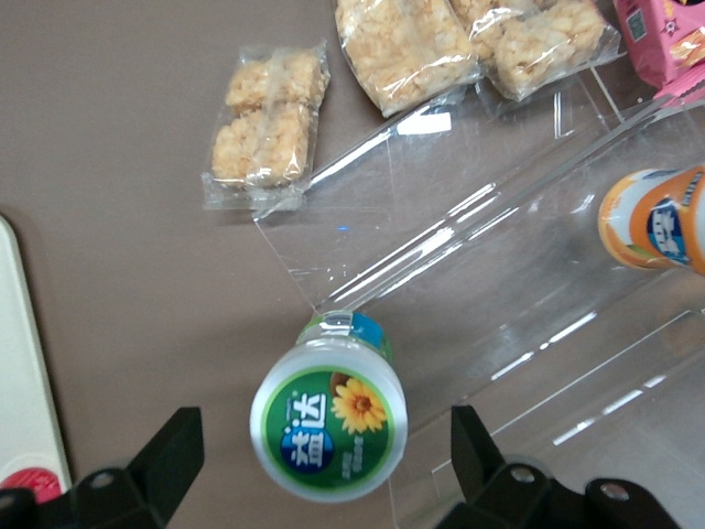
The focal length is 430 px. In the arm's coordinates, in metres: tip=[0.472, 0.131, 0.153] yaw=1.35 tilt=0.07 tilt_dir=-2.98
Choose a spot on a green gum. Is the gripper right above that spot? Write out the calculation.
Green gum: pixel (327, 420)
Spot straight below the gripper: (330, 411)
Error right in the picture: about 0.000 m
Error up in the picture: about 0.001 m
Picture right, in the arm's axes = (cos(yaw), sin(yaw)) = (cos(1.35), sin(1.35)) = (0.219, 0.976)
Picture up, in the arm's axes = (-sin(yaw), cos(yaw)) = (-0.976, 0.219)
Move = error right * picture right + error up * picture up = 0.000 * (0.219, 0.976) + 0.001 * (-0.976, 0.219) = (-0.001, 0.000) m
Target = tip + move = (0.472, 0.131) + (-0.001, 0.000) = (0.471, 0.131) m
Length of the move = sqrt((-0.001)^2 + 0.000^2) = 0.001 m
Lined up (within 0.02 m)? 0.001 < 0.02, so yes
